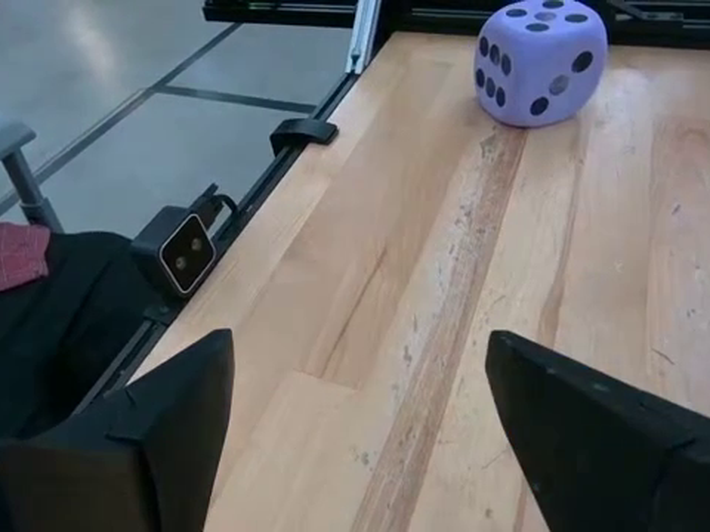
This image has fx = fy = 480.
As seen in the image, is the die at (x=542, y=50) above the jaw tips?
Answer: yes
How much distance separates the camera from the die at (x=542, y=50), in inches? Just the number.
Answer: 14
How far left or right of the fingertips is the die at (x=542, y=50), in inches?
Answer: 6 to the right
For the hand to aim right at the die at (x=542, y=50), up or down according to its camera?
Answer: up
